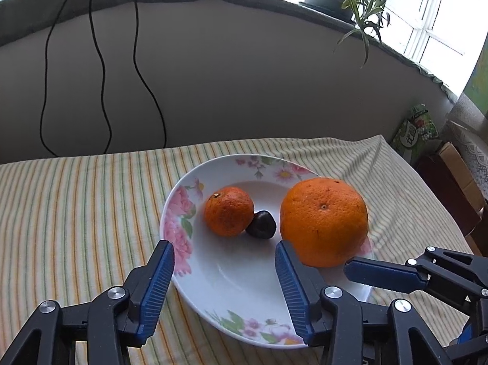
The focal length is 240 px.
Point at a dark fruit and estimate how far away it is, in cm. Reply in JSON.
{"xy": [261, 223], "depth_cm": 18.9}
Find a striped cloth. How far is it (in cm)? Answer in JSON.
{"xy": [30, 220], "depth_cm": 16.6}
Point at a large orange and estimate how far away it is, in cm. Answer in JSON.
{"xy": [324, 221], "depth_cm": 15.8}
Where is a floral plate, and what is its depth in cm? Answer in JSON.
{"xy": [186, 224], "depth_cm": 17.8}
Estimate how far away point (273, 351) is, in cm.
13.8
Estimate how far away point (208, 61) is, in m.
0.37
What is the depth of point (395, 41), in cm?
125.7
